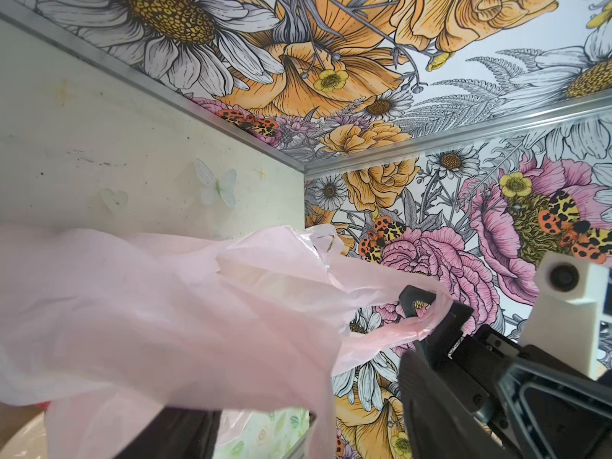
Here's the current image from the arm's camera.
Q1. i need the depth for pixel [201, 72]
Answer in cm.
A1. Pixel [201, 72] has a depth from the camera of 44.2 cm.

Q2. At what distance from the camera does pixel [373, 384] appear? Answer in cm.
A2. The estimated depth of pixel [373, 384] from the camera is 74.2 cm.

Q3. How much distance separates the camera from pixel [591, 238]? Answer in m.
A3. The camera sees pixel [591, 238] at a depth of 0.522 m.

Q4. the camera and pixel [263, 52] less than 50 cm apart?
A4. Yes

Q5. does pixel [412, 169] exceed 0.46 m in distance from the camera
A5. Yes

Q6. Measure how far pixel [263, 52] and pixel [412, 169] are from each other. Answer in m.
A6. The estimated distance from pixel [412, 169] to pixel [263, 52] is 0.505 m.

